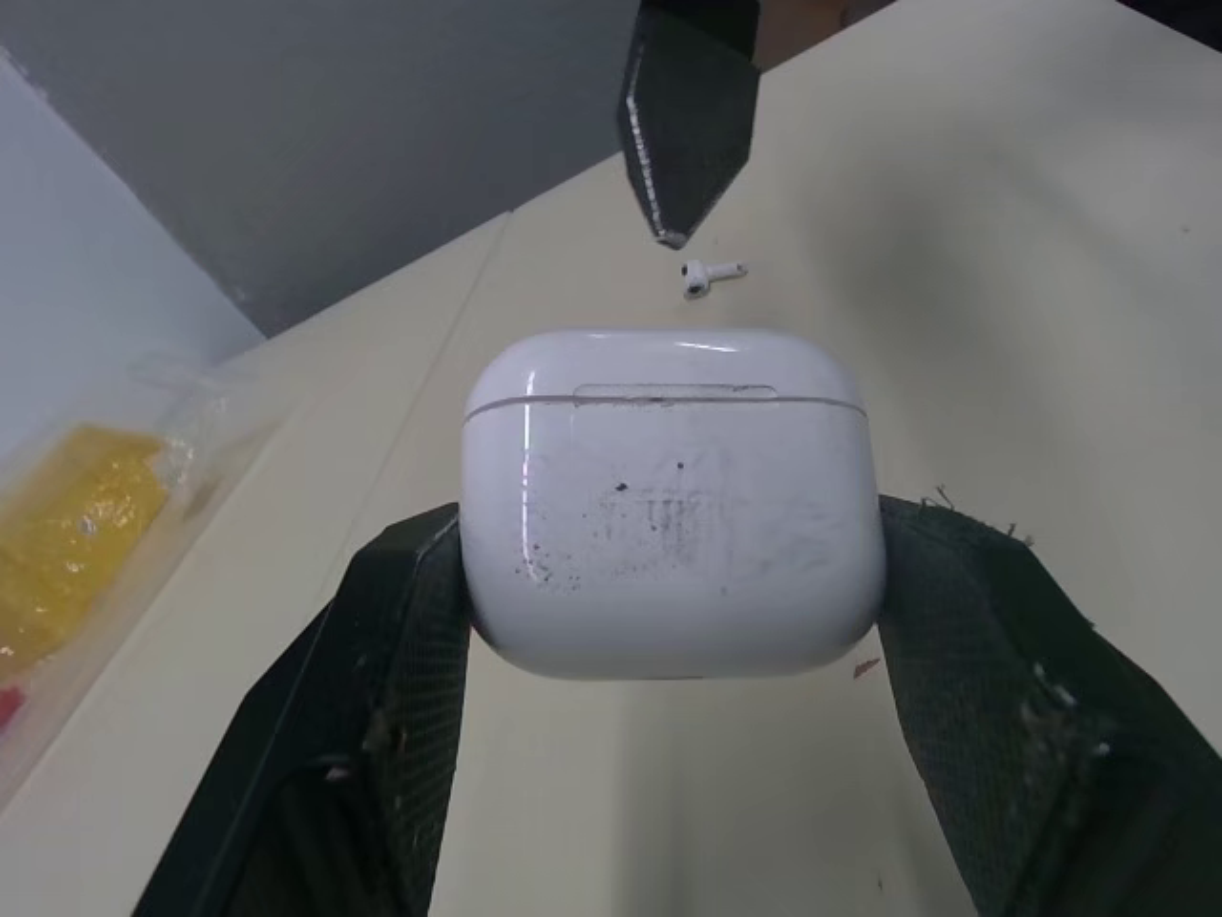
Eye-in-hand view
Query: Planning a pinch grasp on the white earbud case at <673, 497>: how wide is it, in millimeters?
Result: Around 49 mm
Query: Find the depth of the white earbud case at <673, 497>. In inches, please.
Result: Around 3.3 in
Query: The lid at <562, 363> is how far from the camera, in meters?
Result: Around 0.092 m
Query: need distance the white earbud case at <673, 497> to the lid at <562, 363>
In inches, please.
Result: Around 0.9 in
